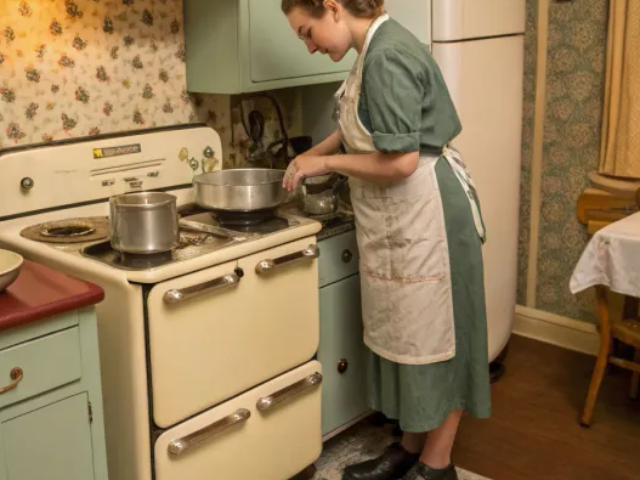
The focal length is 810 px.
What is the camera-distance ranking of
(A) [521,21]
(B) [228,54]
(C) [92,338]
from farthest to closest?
(A) [521,21]
(B) [228,54]
(C) [92,338]

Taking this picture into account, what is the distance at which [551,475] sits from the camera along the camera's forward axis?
2.73 m

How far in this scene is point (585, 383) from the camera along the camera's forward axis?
3373 millimetres

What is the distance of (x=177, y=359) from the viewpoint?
206 cm

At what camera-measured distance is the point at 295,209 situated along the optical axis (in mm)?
2709

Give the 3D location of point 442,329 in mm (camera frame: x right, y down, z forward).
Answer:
(347, 254, 2339)

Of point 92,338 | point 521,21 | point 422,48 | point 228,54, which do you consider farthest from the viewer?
point 521,21

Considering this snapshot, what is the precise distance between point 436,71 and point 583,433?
1.51 metres

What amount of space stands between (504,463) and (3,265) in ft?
5.84

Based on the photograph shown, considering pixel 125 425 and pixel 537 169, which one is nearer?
pixel 125 425

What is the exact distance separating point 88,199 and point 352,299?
36.3 inches

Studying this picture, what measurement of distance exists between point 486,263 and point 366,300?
957mm

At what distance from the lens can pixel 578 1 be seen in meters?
3.39

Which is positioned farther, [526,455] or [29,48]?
[526,455]

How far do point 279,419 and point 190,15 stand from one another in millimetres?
1405

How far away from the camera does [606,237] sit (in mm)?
2665

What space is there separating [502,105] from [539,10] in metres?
0.56

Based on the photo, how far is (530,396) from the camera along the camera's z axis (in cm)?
327

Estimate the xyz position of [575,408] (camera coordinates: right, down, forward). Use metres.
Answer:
(0.96, 0.64, 3.17)

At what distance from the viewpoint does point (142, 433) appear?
203 centimetres

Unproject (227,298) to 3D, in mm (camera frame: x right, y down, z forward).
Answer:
(-250, 157, 2180)

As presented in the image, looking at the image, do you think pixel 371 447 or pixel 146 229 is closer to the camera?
pixel 146 229

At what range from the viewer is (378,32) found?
2.20 metres
